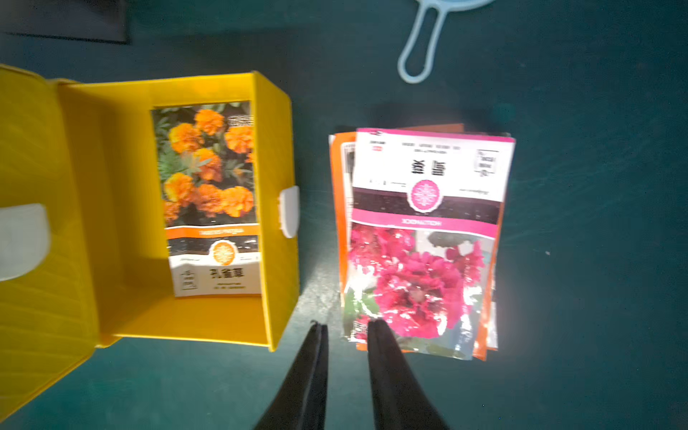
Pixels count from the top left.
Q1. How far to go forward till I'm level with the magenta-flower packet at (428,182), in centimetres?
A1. 10.3

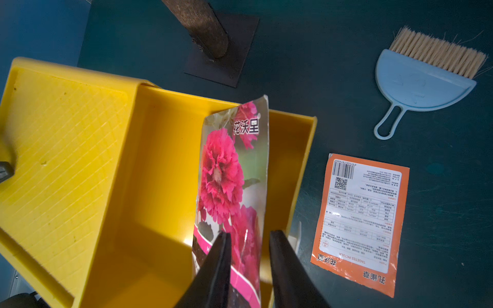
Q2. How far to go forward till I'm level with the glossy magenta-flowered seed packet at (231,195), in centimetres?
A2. 3.2

